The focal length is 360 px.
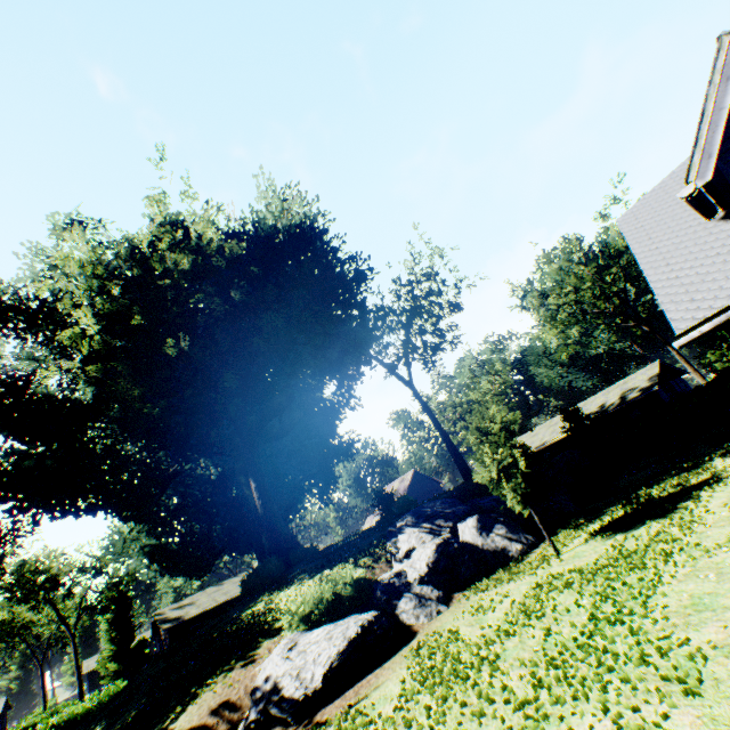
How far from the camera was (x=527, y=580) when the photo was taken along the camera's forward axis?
10.3 m

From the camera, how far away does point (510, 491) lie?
1092 cm

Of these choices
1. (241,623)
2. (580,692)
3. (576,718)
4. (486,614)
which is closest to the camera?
(576,718)

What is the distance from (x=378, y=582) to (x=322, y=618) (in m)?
2.30

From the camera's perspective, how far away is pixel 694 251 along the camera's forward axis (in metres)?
7.61

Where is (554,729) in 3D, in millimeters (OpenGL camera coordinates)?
(2270, -4356, -4363)

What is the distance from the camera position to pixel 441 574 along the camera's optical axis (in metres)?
12.7

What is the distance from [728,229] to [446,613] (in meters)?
11.7

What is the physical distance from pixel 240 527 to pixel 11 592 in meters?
28.5

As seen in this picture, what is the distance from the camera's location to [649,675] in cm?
444

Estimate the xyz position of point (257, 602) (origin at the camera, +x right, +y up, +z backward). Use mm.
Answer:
(-4822, -10639, -16328)

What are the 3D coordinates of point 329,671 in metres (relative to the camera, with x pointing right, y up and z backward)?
(-0.89, -7.55, -8.99)

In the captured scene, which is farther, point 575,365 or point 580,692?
point 575,365

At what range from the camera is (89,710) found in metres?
28.0

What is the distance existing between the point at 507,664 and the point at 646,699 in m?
2.84

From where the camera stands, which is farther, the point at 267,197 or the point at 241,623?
the point at 267,197

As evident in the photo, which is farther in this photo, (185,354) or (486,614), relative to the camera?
(185,354)

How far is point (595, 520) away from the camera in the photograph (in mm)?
13211

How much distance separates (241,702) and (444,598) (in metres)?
6.39

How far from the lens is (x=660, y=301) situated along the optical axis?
751 centimetres

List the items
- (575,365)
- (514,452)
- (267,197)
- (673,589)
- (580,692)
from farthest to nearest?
(575,365) > (267,197) > (514,452) > (673,589) > (580,692)

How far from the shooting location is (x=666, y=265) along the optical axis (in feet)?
26.6

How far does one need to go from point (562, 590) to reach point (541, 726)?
182 inches
